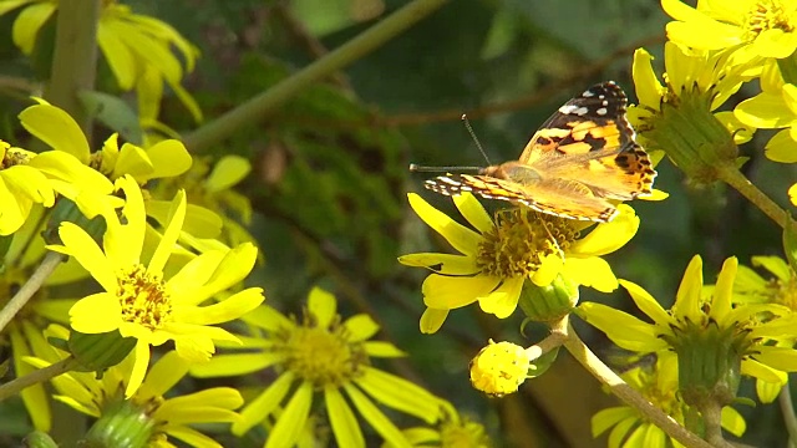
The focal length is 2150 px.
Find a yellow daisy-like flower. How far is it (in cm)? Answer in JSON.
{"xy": [511, 255], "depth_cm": 43.9}
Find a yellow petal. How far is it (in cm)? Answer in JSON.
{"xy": [456, 290], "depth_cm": 43.5}
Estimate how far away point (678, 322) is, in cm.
44.4
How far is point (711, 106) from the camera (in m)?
0.46
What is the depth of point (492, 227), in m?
0.45
